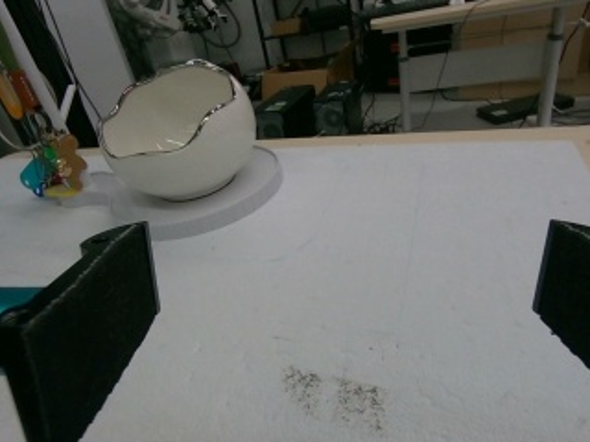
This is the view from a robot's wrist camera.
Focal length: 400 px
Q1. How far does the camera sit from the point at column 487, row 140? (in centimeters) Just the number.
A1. 38.1

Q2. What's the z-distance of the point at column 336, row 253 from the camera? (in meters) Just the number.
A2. 0.275

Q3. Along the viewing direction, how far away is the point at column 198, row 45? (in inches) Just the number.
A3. 123.2

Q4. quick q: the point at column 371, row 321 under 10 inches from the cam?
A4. Yes

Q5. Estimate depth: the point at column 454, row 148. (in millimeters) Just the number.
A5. 380

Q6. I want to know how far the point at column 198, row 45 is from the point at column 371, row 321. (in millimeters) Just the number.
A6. 3341

